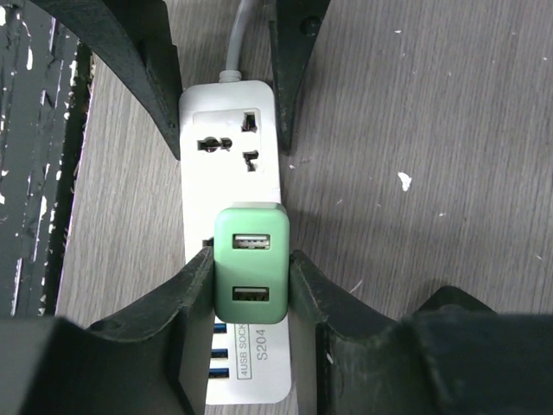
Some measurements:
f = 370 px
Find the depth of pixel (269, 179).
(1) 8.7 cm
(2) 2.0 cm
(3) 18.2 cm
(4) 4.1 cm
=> (3)
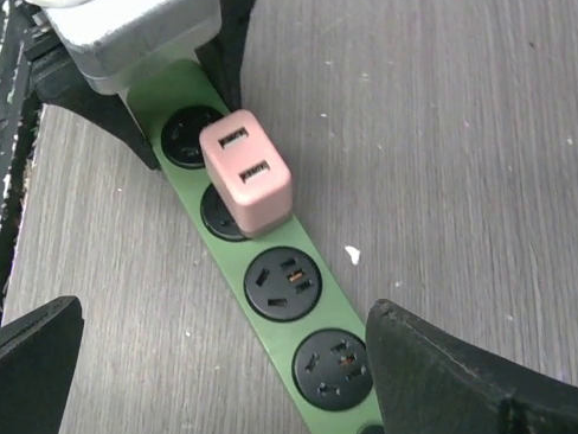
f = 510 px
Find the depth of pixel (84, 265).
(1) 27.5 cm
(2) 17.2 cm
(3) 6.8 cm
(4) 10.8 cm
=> (1)
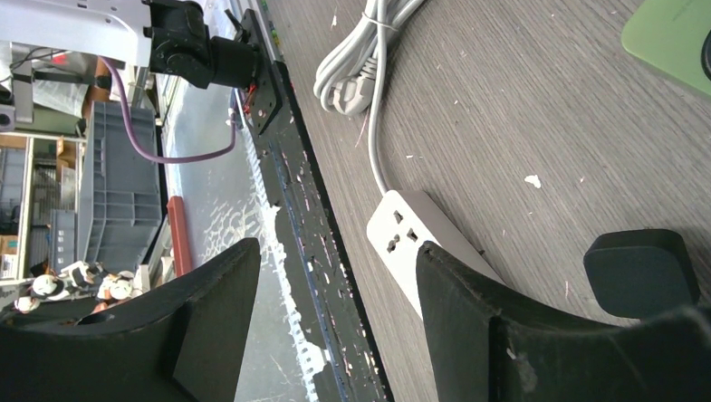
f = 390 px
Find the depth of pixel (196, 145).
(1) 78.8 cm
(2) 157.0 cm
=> (1)
